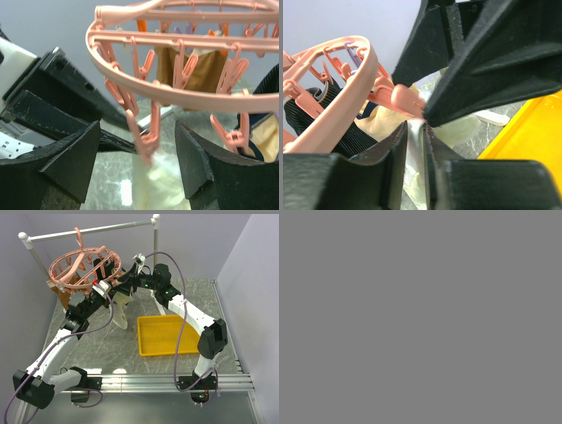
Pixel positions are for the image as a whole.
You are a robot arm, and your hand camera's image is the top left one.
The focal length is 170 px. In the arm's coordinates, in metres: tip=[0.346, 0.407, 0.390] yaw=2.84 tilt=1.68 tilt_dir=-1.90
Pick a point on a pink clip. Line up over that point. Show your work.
Pink clip: pixel (149, 137)
Where the gripper would land: (137, 127)
Offset right in the picture ≈ 0.005 m
Offset up in the picture ≈ 0.006 m (as if seen from straight overhead; perspective puts the point's pixel below the landing spot)
Picture right, in the arm's axes = (cos(yaw), sin(yaw)) = (cos(2.84), sin(2.84)) = (-0.955, 0.297)
Picture up, in the arm's axes = (-sin(yaw), cos(yaw)) = (-0.297, -0.955)
Move = offset right × picture right + offset up × picture up = 0.005 × (-0.955, 0.297) + 0.006 × (-0.297, -0.955) = (-0.007, -0.004) m
New position = tip + move = (0.346, 0.407) + (-0.007, -0.004) = (0.339, 0.403) m
Distance to move = √((-0.007)² + (-0.004)²) = 0.008 m
Lined up already (within 0.02 m)? 0.008 < 0.02, so yes
